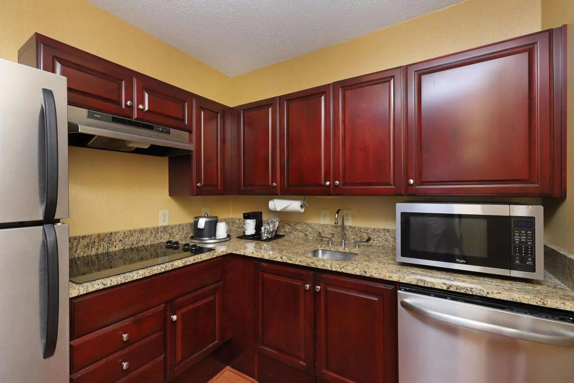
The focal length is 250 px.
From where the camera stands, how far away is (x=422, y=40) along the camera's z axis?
1.80 metres

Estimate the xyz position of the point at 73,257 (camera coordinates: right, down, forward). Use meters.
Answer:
(-1.32, 0.41, 1.57)

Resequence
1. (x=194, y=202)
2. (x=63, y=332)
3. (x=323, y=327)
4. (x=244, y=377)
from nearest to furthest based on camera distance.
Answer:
(x=63, y=332) → (x=323, y=327) → (x=244, y=377) → (x=194, y=202)

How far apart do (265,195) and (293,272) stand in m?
0.74

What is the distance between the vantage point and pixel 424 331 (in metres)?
1.22

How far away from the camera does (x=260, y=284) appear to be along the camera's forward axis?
1.75 meters

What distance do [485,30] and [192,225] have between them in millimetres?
2613

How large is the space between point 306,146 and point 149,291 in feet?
4.44

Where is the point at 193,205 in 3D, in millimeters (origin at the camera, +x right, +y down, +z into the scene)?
(-871, 132, 2375)

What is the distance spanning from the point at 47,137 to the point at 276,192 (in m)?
1.37

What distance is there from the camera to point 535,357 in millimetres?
1016

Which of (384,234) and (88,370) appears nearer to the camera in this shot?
(88,370)

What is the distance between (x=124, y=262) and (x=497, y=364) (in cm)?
194

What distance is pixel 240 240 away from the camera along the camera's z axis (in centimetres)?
216

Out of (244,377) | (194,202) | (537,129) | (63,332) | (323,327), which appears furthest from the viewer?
(194,202)

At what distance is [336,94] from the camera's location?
175 cm

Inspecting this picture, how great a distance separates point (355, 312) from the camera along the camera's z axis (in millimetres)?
1419

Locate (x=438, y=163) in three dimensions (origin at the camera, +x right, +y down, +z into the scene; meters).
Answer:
(0.85, -0.16, 1.42)

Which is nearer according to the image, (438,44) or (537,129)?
(537,129)

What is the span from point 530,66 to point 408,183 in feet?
2.53

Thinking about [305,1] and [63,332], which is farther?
[305,1]

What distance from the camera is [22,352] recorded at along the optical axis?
907 millimetres

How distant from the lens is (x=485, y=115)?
131 cm
